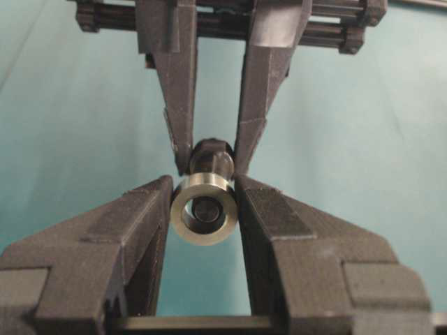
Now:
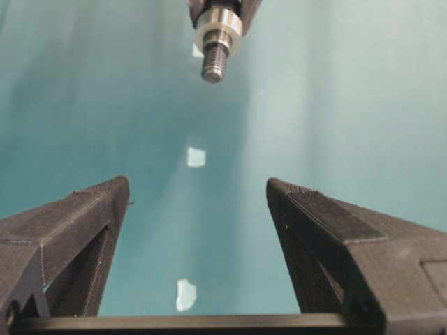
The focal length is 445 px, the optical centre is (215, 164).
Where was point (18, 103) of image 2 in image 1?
out of view
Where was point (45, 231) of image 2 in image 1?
on the gripper
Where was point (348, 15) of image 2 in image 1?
[348, 147]
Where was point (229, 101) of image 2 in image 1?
[220, 251]
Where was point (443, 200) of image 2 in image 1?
out of view
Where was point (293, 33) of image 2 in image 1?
[291, 168]
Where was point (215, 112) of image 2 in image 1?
[203, 266]
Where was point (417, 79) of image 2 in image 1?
[438, 217]
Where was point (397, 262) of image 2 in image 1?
on the gripper
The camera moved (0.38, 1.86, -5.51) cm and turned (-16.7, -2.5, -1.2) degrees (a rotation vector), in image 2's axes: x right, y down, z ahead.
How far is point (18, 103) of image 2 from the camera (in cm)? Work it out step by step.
Match in image 1: out of view, so can't triangulate
Depth ≈ 27.5 cm
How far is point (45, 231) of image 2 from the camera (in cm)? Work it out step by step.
Match in image 1: it moves with the camera, so can't triangulate
Depth ≈ 8.9 cm
